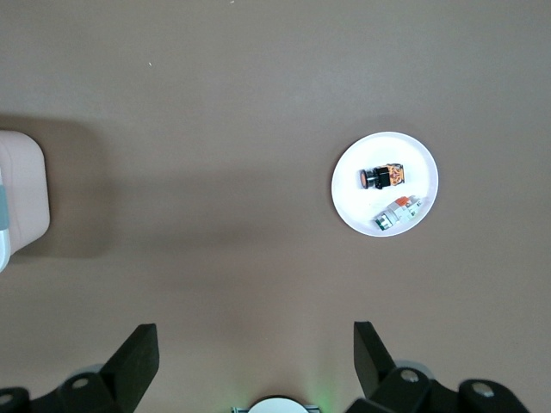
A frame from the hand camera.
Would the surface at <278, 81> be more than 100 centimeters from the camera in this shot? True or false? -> false
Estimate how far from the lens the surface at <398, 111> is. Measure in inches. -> Approximately 22.2 inches.
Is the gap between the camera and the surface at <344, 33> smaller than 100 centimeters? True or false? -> true
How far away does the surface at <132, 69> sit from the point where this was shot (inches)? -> The surface at <132, 69> sits about 21.8 inches away.
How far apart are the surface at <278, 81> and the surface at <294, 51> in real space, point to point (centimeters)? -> Best guess: 5.3 centimeters.
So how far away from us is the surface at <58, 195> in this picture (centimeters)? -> Close to 60.8 centimeters.
